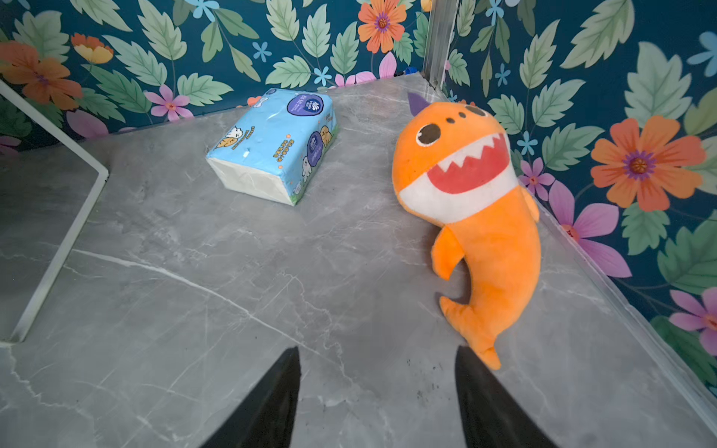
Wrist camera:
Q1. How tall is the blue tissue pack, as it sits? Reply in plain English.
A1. I'd say 6.2cm.

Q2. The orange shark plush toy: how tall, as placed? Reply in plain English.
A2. Its top is 10.4cm up.

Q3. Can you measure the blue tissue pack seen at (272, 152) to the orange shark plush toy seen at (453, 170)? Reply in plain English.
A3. That's roughly 18.6cm.

